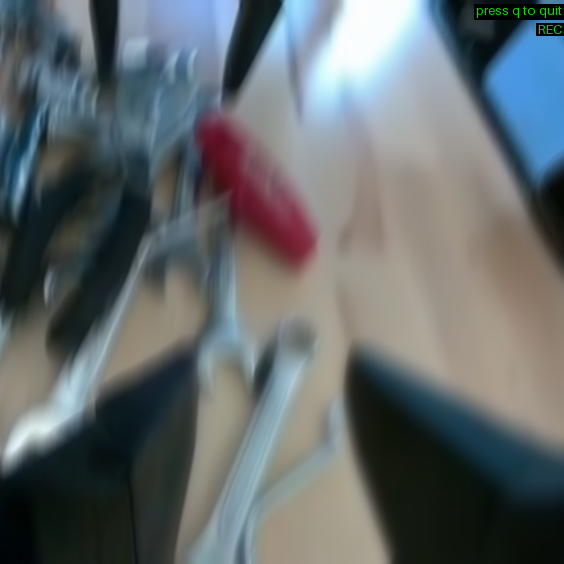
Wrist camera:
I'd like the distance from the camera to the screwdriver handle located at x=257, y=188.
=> 0.21 m
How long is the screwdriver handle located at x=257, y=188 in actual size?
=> 0.08 m
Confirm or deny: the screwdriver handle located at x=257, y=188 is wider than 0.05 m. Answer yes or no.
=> No
